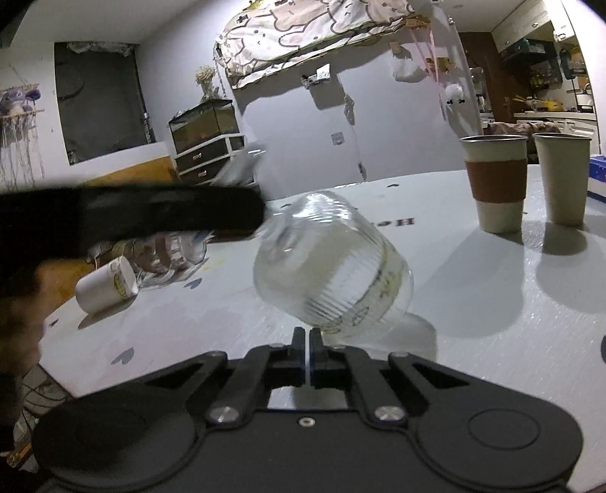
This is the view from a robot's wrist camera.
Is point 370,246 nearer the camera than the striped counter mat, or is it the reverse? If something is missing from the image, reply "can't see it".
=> can't see it
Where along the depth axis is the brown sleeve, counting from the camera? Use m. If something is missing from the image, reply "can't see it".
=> 0.233 m
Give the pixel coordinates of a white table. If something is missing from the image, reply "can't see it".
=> 474,303
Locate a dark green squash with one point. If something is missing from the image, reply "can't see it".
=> can't see it
